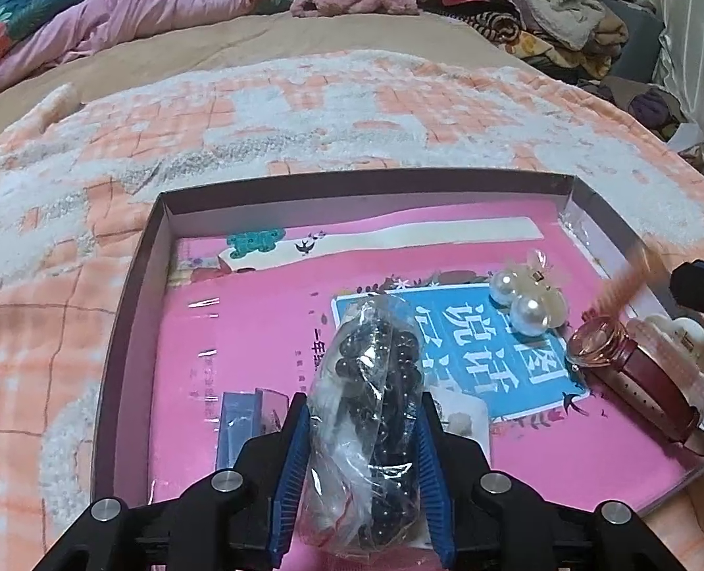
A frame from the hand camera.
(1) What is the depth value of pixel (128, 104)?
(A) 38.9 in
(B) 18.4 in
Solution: B
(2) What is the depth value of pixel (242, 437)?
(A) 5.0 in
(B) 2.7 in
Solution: A
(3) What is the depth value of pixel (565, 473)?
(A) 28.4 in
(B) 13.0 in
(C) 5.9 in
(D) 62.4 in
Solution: C
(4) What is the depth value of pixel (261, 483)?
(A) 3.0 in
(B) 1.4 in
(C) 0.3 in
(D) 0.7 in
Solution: A
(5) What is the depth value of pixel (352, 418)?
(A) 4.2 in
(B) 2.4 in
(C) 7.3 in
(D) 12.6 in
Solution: A
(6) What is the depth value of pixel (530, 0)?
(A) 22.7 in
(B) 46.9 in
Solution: B
